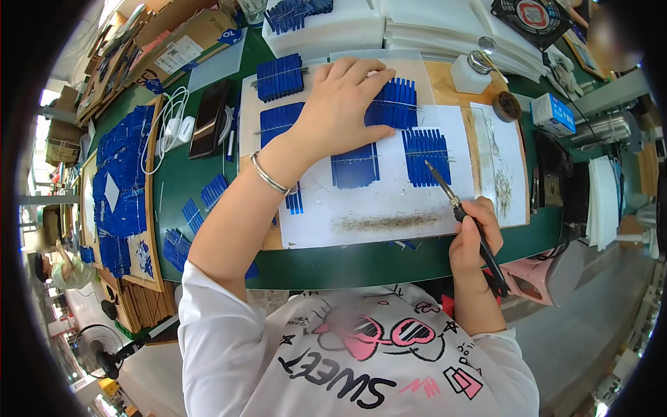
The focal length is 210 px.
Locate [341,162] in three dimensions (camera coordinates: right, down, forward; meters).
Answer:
(-0.008, -0.068, 0.292)

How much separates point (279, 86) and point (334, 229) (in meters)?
0.233

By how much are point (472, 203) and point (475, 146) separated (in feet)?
0.422

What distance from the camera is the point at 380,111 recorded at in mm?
253

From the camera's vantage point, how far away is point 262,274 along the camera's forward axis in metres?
0.342

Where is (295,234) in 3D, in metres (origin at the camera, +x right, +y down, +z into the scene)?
(-0.075, 0.033, 0.303)

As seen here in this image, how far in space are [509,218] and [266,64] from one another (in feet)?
1.557

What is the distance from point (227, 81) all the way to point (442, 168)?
0.416 m

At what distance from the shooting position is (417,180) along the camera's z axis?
28.9 centimetres

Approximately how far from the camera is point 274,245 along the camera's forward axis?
307 mm

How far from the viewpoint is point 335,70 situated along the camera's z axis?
20.3 centimetres

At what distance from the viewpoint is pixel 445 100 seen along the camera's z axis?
28.5 cm

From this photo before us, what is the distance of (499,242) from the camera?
220 millimetres

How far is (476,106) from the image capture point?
0.916ft

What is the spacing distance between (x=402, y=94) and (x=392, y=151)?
0.083m

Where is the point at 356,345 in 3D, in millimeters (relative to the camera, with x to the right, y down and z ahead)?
(11, 162, 223)

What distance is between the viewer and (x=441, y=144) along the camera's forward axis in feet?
0.931

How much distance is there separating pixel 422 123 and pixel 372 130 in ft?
0.312
